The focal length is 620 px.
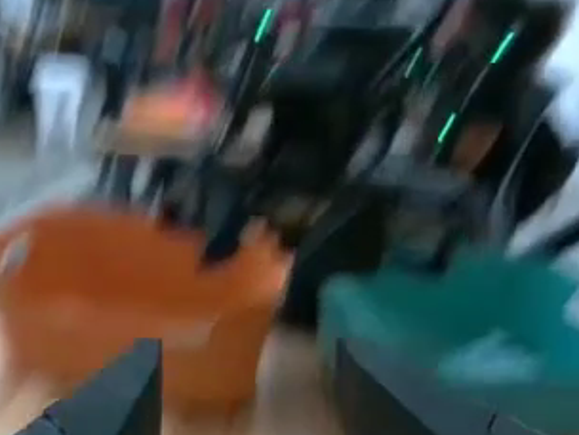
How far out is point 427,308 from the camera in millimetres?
688

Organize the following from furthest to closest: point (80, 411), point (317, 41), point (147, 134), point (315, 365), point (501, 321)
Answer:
point (147, 134) → point (501, 321) → point (315, 365) → point (317, 41) → point (80, 411)

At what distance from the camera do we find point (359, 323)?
1.681 ft

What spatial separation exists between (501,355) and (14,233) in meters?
0.532

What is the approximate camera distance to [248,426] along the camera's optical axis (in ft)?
1.747

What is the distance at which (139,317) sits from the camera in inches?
27.13

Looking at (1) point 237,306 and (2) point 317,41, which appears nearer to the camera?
(2) point 317,41

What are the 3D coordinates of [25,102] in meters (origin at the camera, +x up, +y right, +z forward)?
(0.949, -2.155, 4.858)

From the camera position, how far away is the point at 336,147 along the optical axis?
1.262 feet

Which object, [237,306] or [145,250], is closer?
[237,306]

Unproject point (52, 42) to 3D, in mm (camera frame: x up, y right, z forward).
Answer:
(1377, -1867, 4729)

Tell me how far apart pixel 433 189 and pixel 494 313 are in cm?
39.9

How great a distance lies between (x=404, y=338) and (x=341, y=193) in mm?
179

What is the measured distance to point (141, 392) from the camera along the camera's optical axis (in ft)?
0.256

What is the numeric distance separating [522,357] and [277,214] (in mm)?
430

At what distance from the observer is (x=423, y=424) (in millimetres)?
74

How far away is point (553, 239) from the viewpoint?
0.732m

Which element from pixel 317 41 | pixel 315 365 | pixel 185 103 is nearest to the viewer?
pixel 317 41

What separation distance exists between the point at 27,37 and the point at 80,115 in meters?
0.724

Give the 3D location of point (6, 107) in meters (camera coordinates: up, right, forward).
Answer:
(0.905, -2.313, 4.837)

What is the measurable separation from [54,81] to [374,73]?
4890 mm

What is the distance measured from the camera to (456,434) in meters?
0.071

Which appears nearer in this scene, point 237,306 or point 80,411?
point 80,411
